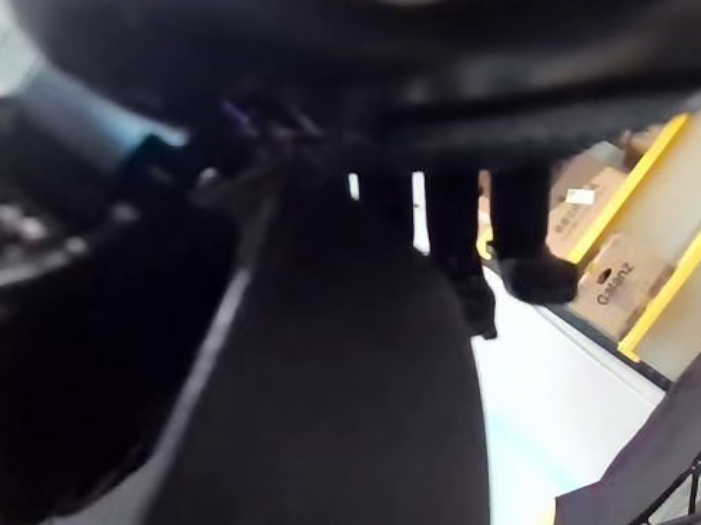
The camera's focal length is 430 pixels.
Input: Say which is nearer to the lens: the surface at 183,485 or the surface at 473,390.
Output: The surface at 183,485
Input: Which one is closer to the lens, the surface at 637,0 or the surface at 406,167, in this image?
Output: The surface at 637,0
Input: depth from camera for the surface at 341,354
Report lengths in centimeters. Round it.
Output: 6 cm
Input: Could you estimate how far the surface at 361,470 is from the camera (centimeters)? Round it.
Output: 6 cm
